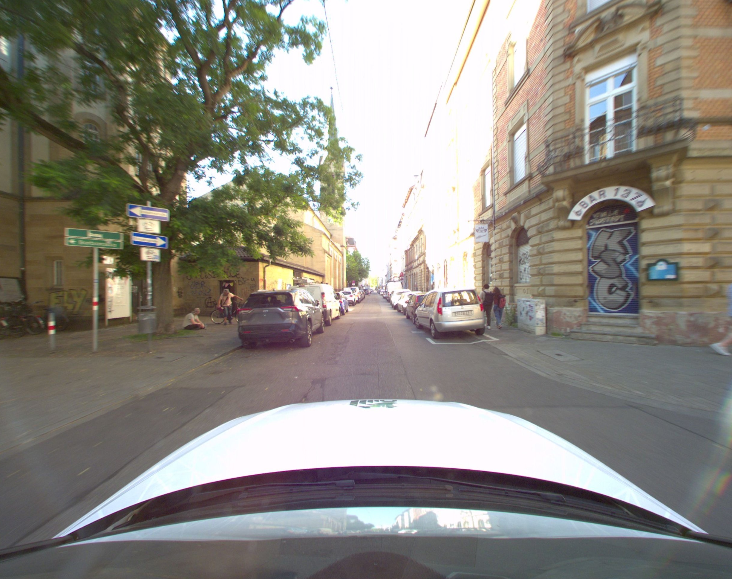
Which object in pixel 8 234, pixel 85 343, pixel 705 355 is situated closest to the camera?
pixel 705 355

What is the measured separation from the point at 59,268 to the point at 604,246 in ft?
64.1

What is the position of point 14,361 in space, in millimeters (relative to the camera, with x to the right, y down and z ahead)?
(-7867, 1582, 6573)

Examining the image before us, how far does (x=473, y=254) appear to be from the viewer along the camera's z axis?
16432 mm

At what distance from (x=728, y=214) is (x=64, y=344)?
697 inches

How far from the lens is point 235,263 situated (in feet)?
29.1

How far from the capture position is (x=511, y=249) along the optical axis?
468 inches

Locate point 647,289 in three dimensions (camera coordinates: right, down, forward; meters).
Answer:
(7.23, 0.00, 7.35)

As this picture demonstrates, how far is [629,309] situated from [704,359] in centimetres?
241

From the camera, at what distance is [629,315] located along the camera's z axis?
7.90 m

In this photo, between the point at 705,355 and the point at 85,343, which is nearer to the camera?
the point at 705,355

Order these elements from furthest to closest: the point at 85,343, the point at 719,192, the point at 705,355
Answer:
1. the point at 85,343
2. the point at 719,192
3. the point at 705,355

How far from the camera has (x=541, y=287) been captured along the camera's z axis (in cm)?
969

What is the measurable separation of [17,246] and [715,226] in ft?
73.7

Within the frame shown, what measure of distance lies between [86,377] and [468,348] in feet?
27.0

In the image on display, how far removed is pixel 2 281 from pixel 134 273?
6581 mm

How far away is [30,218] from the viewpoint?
11610mm

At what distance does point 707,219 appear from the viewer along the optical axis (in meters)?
6.92

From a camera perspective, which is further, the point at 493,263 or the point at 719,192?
the point at 493,263

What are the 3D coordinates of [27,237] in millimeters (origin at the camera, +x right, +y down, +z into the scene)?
(-13355, -2011, 11564)

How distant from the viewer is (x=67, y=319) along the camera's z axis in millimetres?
11218

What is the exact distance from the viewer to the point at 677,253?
6.99 metres

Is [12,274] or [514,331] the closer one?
[514,331]
